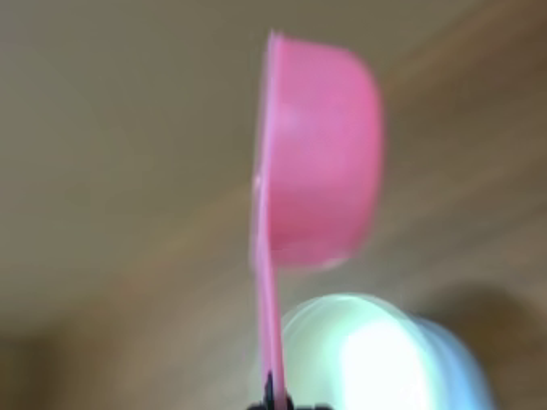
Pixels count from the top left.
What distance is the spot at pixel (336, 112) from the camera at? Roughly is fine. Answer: 14 centimeters.
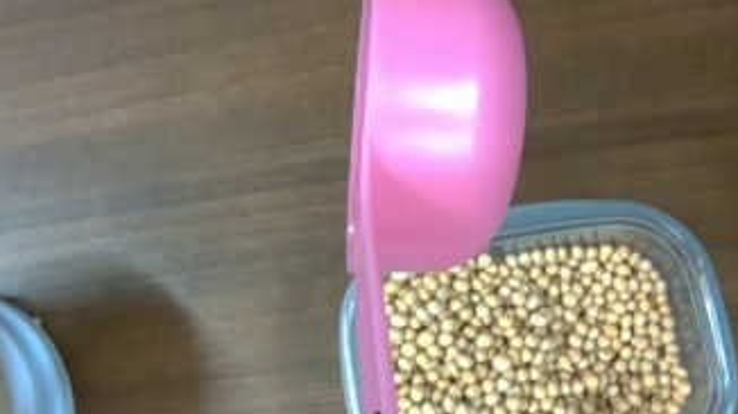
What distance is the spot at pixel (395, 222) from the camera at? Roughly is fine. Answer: 13 centimeters.
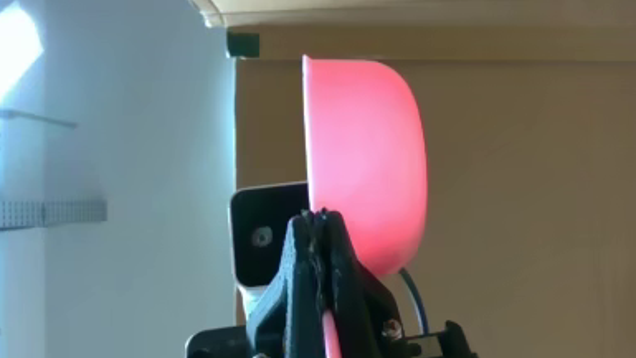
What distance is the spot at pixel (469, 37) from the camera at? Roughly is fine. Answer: 86 centimeters.
